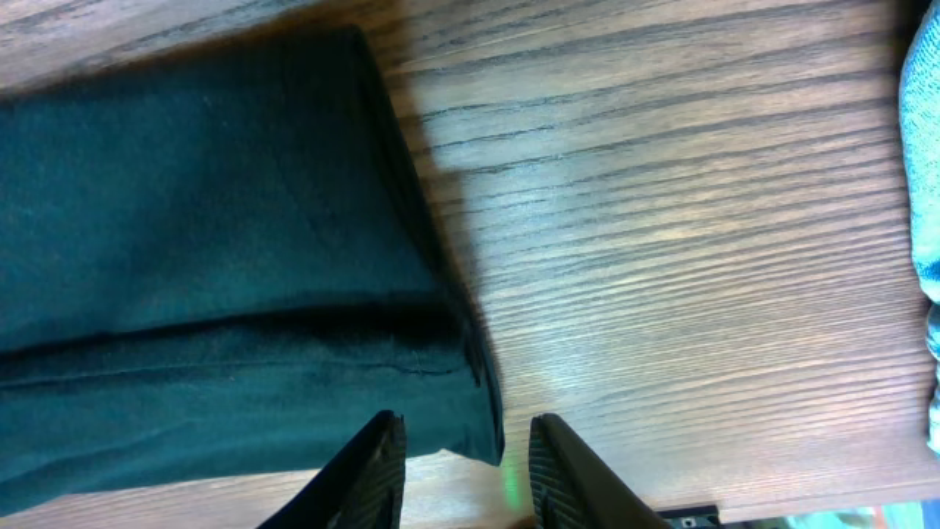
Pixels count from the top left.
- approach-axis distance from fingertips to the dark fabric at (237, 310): 5.6 centimetres
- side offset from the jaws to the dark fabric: 7.2 centimetres left
